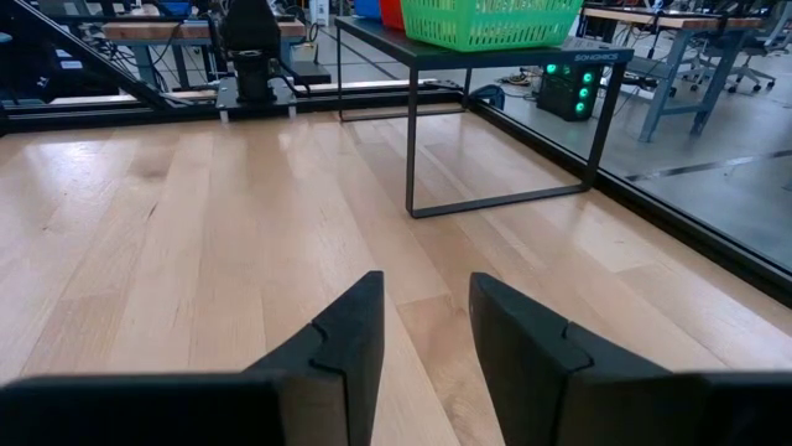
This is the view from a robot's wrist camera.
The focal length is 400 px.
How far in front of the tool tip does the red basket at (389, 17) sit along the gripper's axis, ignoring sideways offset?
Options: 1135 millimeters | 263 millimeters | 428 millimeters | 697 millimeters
428 millimeters
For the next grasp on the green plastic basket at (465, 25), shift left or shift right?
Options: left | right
right
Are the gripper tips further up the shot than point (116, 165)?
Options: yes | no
no
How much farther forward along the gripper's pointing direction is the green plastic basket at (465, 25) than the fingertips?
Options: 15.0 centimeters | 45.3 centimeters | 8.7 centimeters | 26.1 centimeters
26.1 centimeters
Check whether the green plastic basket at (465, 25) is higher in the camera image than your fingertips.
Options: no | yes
yes
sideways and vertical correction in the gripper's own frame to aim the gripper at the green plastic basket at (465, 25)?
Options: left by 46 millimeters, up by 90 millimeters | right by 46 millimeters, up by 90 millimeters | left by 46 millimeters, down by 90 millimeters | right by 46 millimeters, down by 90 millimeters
right by 46 millimeters, up by 90 millimeters
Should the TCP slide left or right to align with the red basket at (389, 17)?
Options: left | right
left
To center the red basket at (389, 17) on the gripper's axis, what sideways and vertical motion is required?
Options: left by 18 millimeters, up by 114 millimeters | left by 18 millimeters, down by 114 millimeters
left by 18 millimeters, up by 114 millimeters
